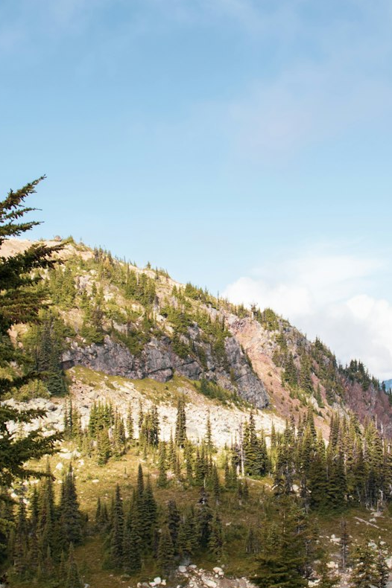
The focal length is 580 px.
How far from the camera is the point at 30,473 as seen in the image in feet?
40.4

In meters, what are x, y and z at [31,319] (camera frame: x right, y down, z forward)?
(-3.27, 0.56, 11.78)

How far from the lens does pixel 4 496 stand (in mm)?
12004

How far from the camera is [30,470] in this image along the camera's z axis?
40.5 feet

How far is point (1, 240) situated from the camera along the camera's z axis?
13.2m

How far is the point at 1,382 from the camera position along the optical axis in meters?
12.7

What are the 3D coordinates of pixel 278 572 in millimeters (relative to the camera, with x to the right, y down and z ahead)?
(4755, 16139, 31750)

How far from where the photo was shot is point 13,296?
38.7 feet

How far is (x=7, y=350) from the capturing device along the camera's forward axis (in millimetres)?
11880

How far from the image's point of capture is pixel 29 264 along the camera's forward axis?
12861 mm

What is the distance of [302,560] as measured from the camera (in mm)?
32053
